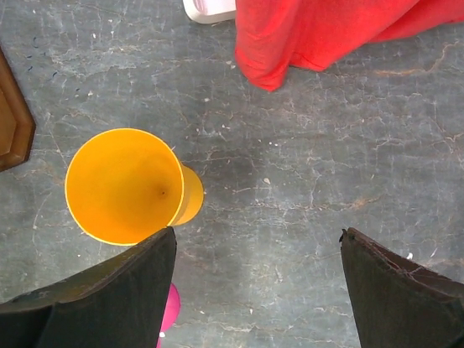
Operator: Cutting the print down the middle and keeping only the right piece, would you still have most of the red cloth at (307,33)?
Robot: yes
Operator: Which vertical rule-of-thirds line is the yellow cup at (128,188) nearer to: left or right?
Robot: left
